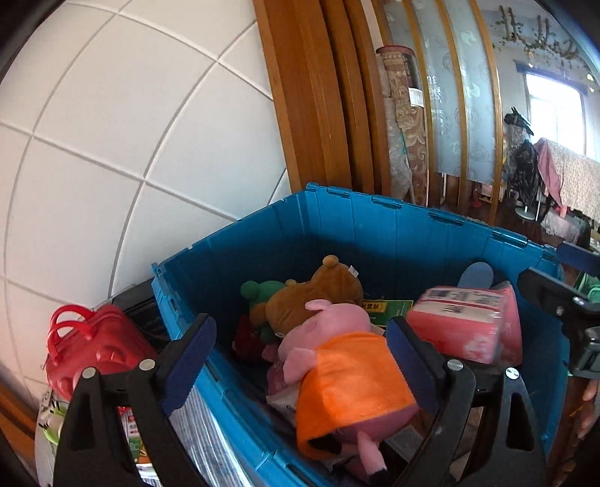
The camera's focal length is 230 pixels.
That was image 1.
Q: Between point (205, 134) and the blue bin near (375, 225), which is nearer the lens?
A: blue bin near (375, 225)
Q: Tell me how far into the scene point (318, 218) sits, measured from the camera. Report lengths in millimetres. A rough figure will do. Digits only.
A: 518
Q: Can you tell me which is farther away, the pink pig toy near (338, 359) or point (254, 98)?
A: point (254, 98)
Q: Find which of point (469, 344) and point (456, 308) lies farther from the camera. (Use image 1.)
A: point (456, 308)
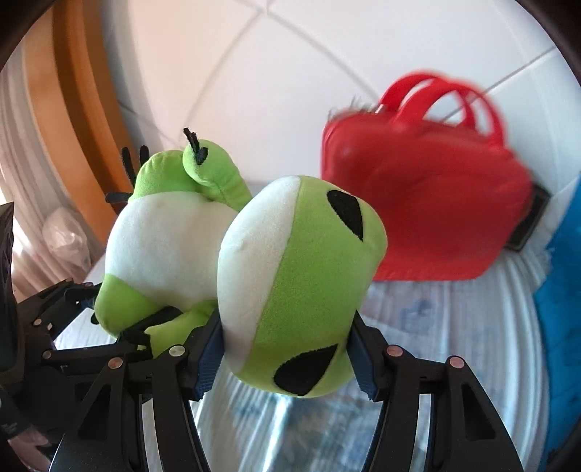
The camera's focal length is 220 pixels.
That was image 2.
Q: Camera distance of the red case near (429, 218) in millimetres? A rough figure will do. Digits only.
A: 223
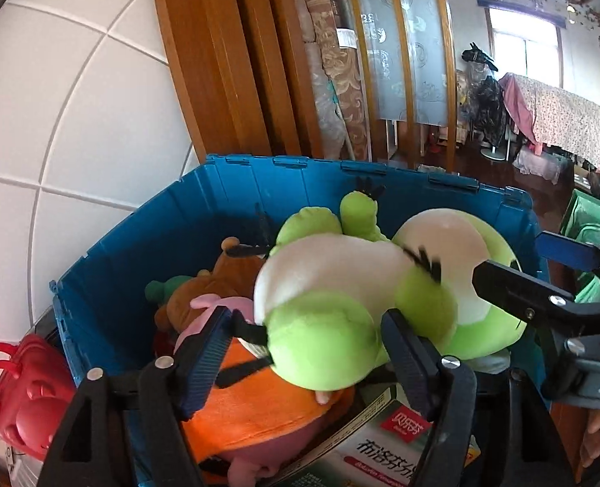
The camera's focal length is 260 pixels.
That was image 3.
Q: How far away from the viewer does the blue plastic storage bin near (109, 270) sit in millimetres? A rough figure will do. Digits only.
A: 328
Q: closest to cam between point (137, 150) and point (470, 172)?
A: point (137, 150)
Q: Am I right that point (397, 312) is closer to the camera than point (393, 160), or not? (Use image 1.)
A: yes
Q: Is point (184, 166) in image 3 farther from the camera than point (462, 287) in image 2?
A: yes
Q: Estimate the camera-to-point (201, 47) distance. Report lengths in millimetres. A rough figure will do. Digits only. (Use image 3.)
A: 456
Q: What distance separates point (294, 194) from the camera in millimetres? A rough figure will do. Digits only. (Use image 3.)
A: 374
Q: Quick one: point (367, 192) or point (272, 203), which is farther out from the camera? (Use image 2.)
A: point (367, 192)
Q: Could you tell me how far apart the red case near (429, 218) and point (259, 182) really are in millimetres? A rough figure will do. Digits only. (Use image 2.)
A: 433
